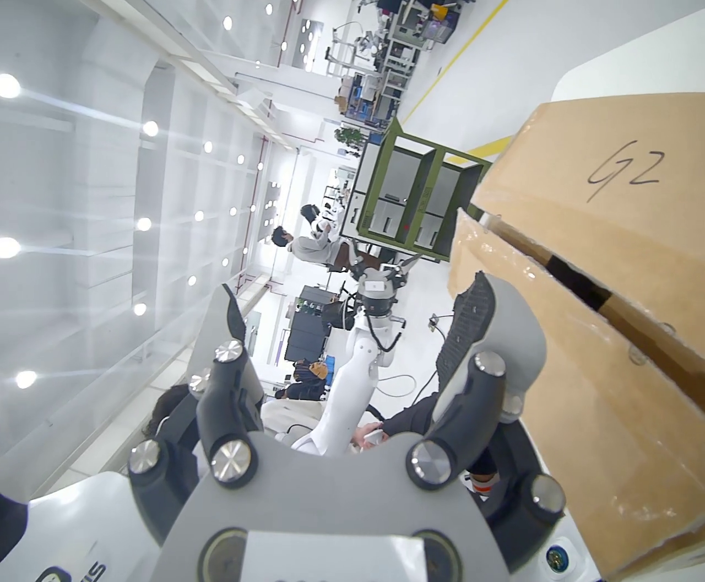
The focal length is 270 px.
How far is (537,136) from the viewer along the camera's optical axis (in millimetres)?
242

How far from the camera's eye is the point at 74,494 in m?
0.303

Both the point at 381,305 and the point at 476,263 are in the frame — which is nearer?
the point at 476,263

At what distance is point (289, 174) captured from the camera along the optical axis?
5795mm

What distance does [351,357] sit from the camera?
1.902ft

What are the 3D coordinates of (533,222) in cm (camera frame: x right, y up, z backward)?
(17.0, 5.3, -21.6)

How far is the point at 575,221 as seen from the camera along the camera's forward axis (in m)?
0.176

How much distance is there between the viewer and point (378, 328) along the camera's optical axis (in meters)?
0.550

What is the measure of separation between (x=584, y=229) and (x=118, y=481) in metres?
0.569

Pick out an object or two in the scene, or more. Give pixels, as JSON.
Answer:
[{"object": "box", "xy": [605, 332]}]

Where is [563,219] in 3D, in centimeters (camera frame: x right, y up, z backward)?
(17.2, 4.9, -18.7)

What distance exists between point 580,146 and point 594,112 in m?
0.031

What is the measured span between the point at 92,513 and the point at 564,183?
22.72 inches

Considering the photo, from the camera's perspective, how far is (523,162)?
0.252 metres

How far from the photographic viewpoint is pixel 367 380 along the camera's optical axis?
0.551m

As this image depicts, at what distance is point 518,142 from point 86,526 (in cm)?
62.3

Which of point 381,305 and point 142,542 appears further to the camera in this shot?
point 381,305
